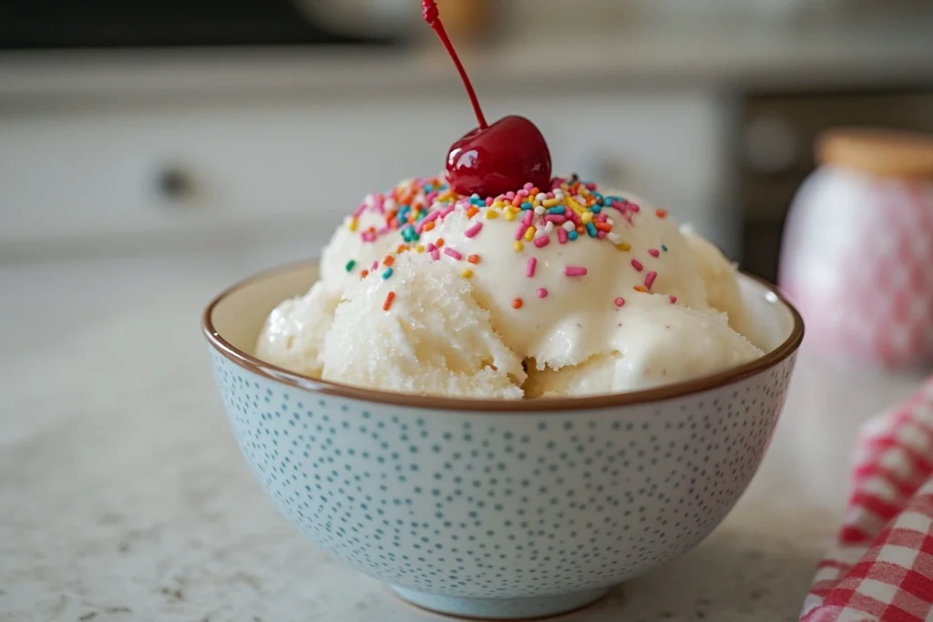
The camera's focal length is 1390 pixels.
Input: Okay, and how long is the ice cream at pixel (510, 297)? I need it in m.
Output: 0.098 m
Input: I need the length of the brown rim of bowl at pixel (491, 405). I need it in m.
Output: 0.110 m
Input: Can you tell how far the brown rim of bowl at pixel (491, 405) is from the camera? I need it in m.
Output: 0.257 m
